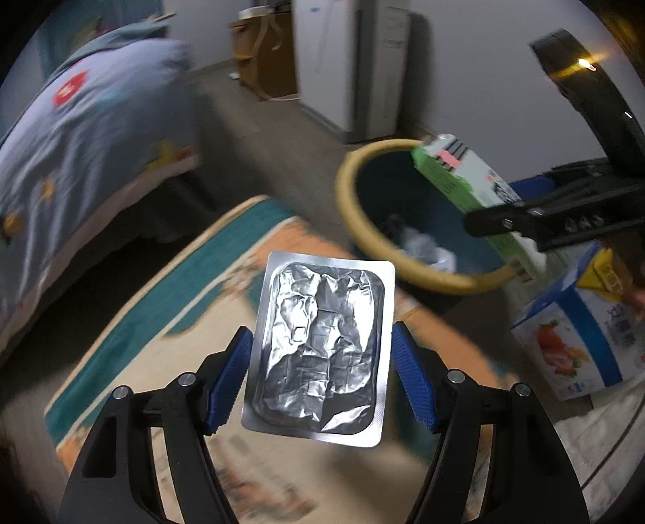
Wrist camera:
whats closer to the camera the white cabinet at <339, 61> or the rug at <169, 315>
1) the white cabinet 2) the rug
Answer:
2)
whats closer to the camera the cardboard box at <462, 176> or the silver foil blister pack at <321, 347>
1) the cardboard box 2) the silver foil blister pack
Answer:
2)
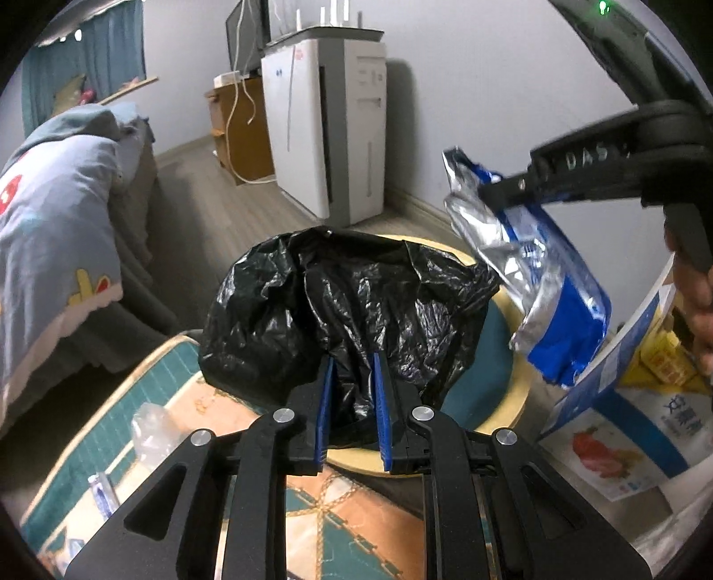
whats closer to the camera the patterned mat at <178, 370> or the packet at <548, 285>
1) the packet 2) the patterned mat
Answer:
1)
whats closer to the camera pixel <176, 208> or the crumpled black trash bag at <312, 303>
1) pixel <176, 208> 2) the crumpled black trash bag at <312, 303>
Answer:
2)
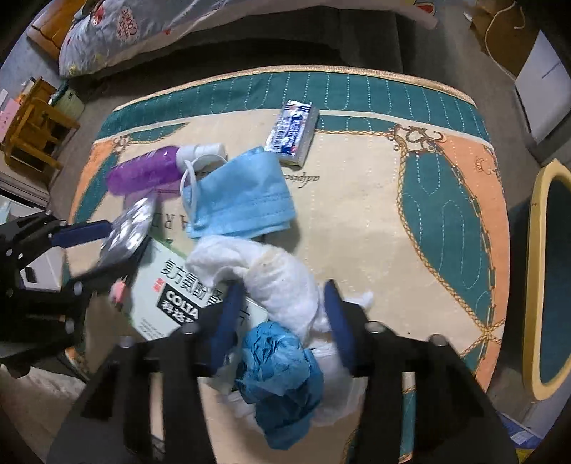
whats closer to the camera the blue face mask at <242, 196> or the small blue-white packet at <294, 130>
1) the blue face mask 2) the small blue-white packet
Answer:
1)
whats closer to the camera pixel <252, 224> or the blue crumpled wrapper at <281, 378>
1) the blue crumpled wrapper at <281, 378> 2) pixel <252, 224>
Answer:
1)
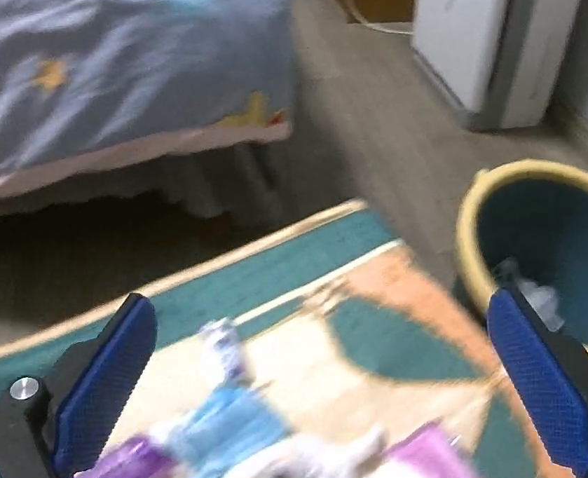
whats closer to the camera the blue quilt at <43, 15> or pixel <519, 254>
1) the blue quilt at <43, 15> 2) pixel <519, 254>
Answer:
1)
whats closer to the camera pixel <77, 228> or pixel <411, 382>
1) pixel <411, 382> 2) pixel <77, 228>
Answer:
1)
